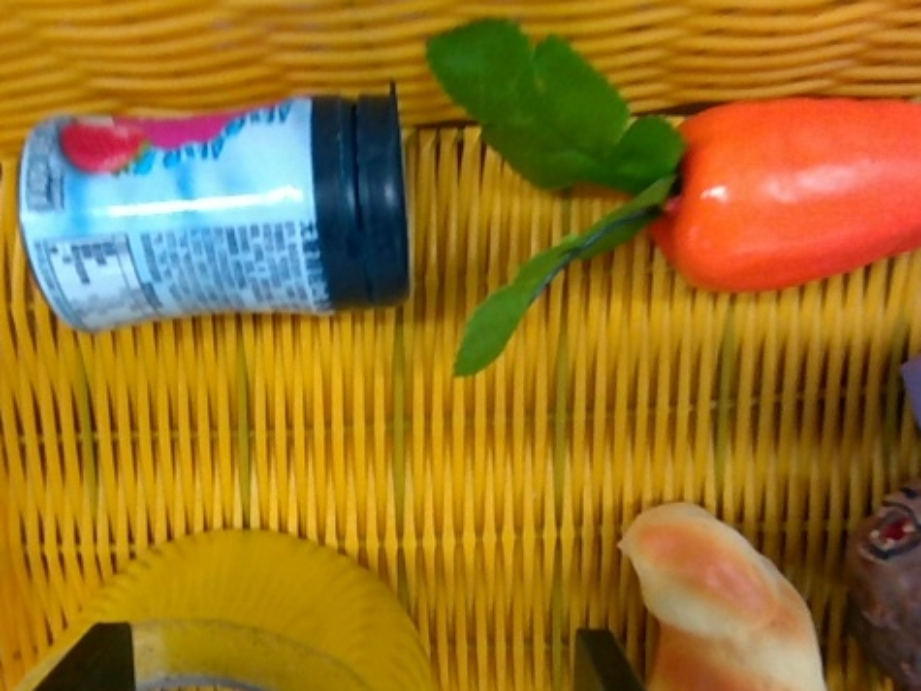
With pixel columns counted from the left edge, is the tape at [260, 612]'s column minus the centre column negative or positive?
Negative.
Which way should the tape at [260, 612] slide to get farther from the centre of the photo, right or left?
Left.
